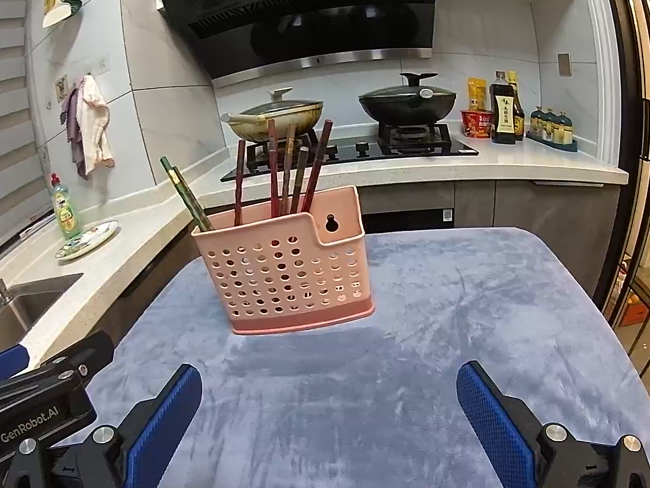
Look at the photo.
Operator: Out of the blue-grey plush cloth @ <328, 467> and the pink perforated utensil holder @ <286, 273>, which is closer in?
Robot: The blue-grey plush cloth is nearer the lens.
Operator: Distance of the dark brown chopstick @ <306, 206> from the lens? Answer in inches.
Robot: 13.0 in, roughly.
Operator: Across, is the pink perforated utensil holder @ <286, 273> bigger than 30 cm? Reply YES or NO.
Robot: NO
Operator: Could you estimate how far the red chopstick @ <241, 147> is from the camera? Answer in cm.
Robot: That's 33.8 cm.
